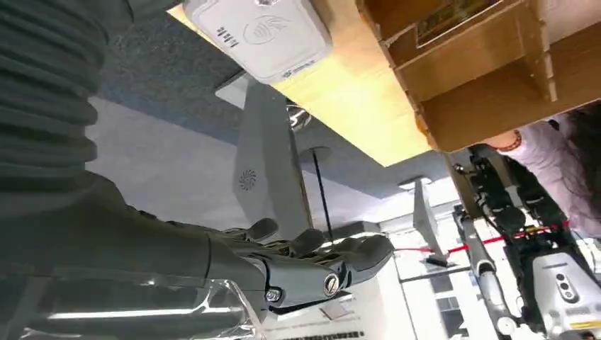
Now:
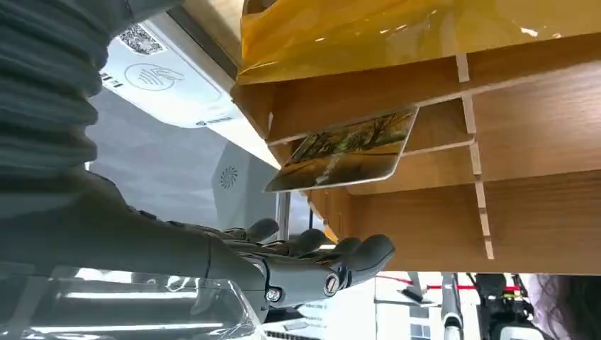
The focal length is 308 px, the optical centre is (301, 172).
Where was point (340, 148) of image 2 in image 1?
[458, 10]
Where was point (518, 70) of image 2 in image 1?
out of view
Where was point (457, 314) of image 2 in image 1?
[488, 259]
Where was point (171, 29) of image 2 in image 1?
out of view
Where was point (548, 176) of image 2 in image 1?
[580, 32]
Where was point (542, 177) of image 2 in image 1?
[575, 35]
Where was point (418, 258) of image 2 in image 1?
[494, 125]
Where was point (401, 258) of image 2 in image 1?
[480, 131]
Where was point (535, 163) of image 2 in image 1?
[568, 23]
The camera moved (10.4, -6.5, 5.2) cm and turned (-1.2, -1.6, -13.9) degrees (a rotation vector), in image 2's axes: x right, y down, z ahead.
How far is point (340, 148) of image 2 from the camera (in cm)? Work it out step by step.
In image 1: (458, 10)
Lens distortion: small
With the camera's turn undone = (458, 10) rotated by (1.2, 1.6, 13.9) degrees = (507, 44)
Parallax in x = 507 - 340 = 167 px
Pixels from centre = 507 - 301 = 206 px
Depth = (focal length * move right - pixels from centre * move ahead) / parallax = (308 * 10.4 - 206 * 5.2) / 167 = (3203.2 - 1071.2) / 167 = 2132 / 167 = 12.8 cm
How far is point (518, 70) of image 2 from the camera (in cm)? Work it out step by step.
In image 1: out of view, so can't triangulate
Depth ≈ 10.9 cm
